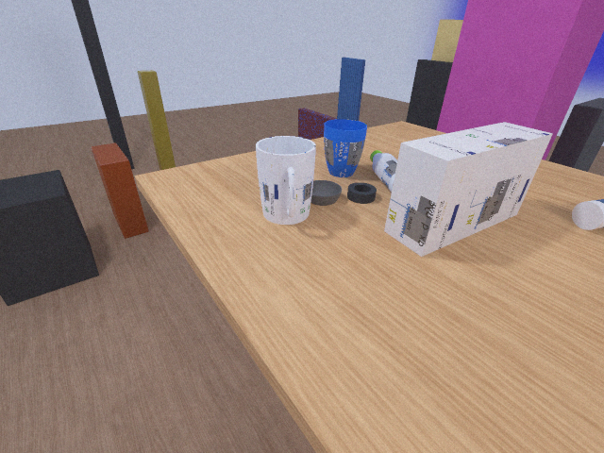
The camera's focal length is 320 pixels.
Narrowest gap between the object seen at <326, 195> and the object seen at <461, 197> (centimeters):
11.1
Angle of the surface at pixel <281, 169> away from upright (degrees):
1
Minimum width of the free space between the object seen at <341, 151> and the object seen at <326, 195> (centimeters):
6.5
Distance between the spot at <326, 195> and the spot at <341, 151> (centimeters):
10.6
